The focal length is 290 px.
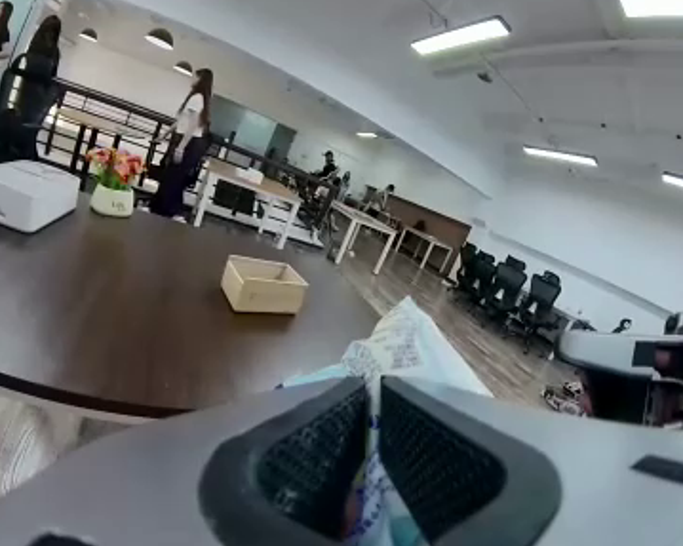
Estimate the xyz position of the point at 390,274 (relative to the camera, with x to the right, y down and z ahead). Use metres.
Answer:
(0.810, 0.038, 4.670)

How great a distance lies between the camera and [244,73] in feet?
14.708

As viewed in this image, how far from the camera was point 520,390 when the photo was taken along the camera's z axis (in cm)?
240.6

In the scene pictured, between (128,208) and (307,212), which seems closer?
(128,208)

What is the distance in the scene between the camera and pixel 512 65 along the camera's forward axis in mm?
2750

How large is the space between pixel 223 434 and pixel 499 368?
3.311 meters

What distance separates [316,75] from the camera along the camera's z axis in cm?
327.4

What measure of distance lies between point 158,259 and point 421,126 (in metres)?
4.630

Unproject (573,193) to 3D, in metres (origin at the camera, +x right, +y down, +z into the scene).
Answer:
(4.186, -1.367, 4.092)

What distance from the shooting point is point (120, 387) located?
0.310 metres

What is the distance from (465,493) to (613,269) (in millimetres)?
5533

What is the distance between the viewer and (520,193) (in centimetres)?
490.4

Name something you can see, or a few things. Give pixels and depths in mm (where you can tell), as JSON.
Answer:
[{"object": "small open wooden container", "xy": [267, 286], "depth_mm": 611}, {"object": "pale blue-and-white packet", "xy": [404, 354]}]

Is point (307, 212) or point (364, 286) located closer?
point (364, 286)

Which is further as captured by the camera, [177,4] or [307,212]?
[307,212]

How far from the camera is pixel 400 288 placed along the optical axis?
4.180m

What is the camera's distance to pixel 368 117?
3820mm

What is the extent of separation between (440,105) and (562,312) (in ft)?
12.843
